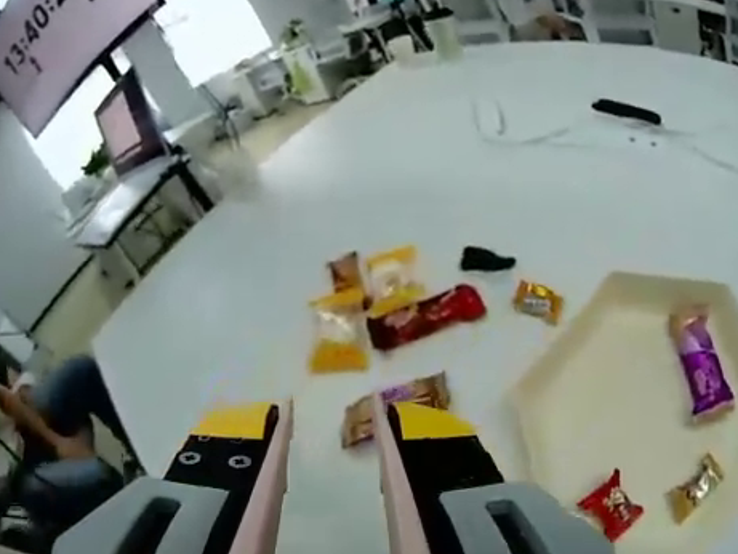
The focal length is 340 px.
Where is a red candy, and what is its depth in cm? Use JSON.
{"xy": [453, 306], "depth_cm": 25.2}
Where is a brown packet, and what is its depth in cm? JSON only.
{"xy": [429, 391], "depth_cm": 20.3}
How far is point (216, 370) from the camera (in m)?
0.322
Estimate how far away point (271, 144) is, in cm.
335.4
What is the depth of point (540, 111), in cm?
43.0
